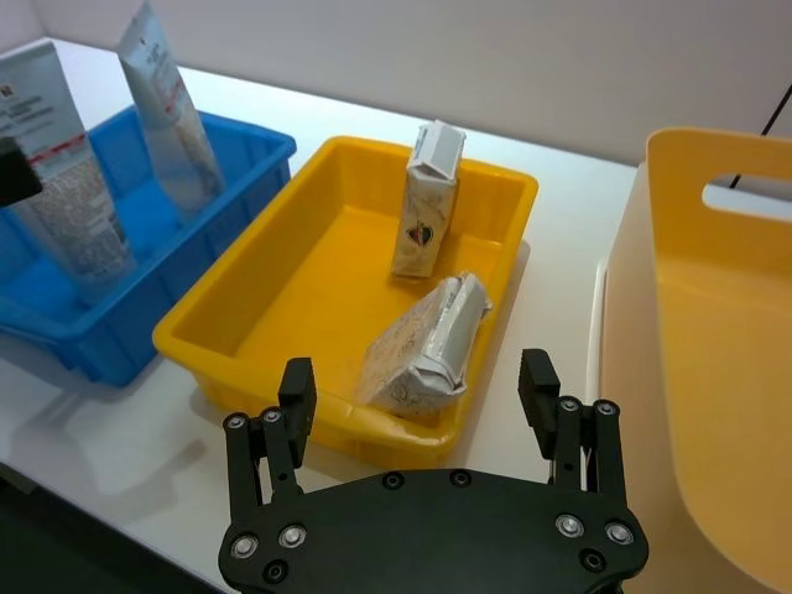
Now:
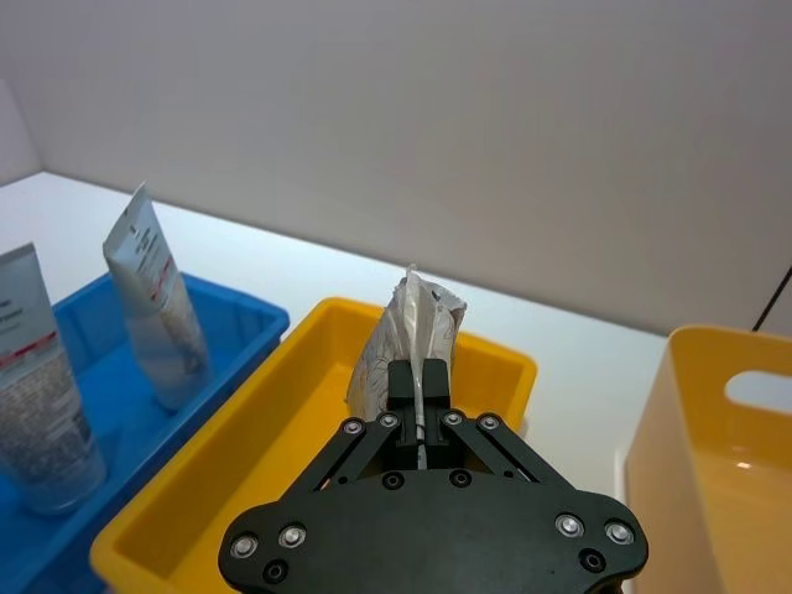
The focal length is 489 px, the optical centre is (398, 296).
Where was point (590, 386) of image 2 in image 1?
[581, 213]
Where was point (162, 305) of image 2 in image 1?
[177, 119]
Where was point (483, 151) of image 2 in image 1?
out of view
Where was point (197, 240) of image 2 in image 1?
[207, 96]
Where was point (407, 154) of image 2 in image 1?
out of view
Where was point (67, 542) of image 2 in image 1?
[117, 301]
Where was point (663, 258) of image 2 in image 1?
[663, 87]
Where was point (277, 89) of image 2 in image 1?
out of view
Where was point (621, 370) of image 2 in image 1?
[613, 200]
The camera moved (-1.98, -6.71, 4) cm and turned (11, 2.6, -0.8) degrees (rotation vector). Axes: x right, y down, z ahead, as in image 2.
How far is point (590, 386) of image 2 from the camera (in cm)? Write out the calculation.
Match in image 1: (581, 213)
Lens distortion: small
Without the rotation = (581, 213) rotated by (-11, -2.6, 0.8) degrees = (554, 311)
Shift in y = 311 - 386 = -75 px
Pixels from centre = 311 - 296 = 15 px
Depth = (focal length × move down - pixels from centre × move ahead) / shift = (489 × (-6.71) - 15 × 4) / (-75) = (-3281.19 - 60) / (-75) = -3341.19 / (-75) = 44.5 cm
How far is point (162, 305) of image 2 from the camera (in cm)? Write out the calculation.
Match in image 1: (177, 119)
Lens distortion: small
Without the rotation = (177, 119) rotated by (-11, -2.6, 0.8) degrees = (163, 214)
Shift in y = 214 - 305 = -91 px
Pixels from centre = 214 - 296 = -82 px
Depth = (focal length × move down - pixels from centre × move ahead) / shift = (489 × (-6.71) - (-82) × 4) / (-91) = (-3281.19 - (-328)) / (-91) = -2953.19 / (-91) = 32.5 cm
